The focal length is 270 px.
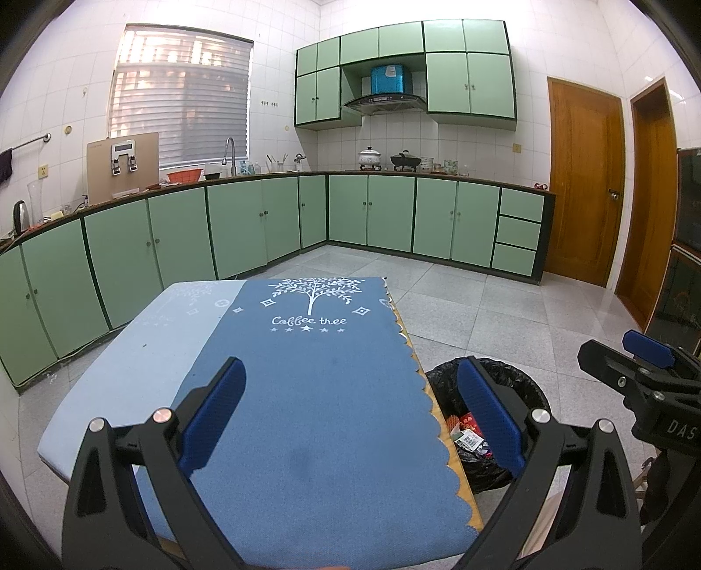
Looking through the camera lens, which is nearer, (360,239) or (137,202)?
(137,202)

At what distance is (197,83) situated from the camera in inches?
61.11

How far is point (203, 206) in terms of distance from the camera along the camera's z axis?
1.541 meters

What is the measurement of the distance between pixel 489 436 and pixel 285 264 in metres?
2.371

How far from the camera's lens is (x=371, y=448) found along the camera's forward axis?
0.240 m

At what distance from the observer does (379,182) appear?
2343 millimetres

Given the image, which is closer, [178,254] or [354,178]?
[178,254]

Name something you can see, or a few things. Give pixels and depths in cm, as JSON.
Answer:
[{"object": "pale blue mat", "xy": [127, 355], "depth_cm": 33.5}]

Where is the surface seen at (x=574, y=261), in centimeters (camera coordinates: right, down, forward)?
(225.6, -26.0, 205.6)

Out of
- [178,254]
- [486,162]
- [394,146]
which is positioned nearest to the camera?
[178,254]

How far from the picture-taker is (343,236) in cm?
275.3

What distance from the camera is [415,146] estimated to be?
8.313ft

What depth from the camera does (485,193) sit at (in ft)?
6.218

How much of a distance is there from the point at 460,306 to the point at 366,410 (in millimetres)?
1480

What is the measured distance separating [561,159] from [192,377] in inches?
118.47

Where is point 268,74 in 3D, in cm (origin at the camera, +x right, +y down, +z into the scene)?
(-91.5, -229.7, 213.3)

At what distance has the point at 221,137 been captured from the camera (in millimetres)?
1979

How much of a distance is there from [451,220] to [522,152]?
1.108 m
